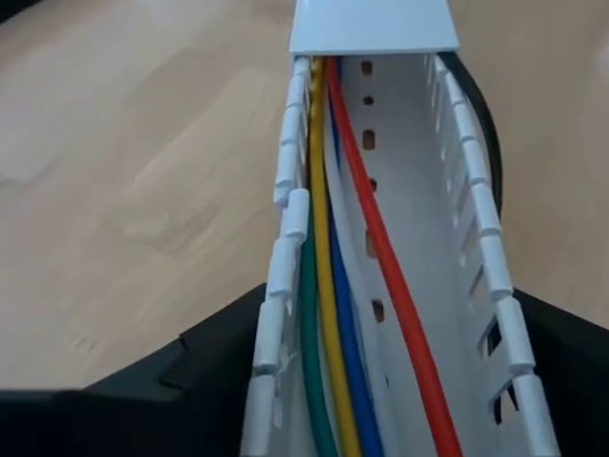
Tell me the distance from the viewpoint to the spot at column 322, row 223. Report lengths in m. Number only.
0.114
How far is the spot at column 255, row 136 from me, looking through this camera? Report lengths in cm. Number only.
18.0
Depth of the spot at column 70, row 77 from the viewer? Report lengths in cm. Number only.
22.5
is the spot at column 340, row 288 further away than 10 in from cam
no
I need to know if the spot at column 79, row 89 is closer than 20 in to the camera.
yes
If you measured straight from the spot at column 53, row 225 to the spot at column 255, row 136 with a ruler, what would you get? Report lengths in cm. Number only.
8.1
